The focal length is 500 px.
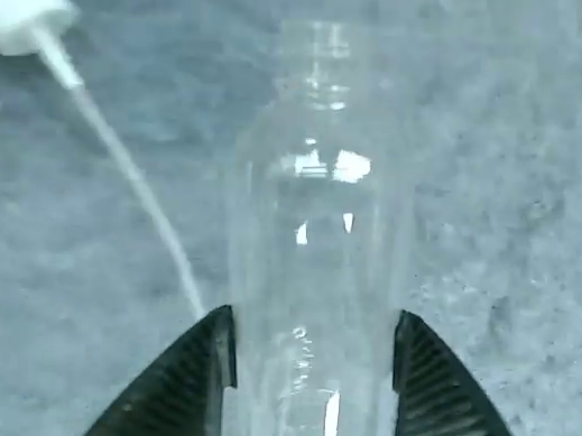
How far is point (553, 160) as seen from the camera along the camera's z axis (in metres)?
0.17

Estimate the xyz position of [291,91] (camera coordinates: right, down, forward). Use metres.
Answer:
(0.000, -0.040, 0.162)

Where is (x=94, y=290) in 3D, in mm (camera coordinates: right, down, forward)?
(-70, 26, 185)

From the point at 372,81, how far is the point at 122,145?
0.274 feet

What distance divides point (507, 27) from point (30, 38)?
0.14m

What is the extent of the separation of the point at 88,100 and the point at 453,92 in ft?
0.38

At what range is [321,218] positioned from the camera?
15.8 centimetres

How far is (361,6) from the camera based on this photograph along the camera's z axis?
0.516 ft

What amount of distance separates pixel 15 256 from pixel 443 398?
0.504 ft

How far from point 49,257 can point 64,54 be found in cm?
6.8

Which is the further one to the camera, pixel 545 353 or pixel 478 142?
pixel 545 353

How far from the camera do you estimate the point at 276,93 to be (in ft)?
0.54

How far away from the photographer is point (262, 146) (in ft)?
0.53

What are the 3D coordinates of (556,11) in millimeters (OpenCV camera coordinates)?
(84, -65, 157)

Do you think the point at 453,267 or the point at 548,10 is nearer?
the point at 548,10

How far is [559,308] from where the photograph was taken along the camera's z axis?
18.4 centimetres

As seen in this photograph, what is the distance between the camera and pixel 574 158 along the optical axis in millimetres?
168

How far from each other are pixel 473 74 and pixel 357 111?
0.04 meters

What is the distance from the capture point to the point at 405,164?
167 millimetres

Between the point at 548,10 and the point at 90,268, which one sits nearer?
the point at 548,10

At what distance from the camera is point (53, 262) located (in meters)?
0.18
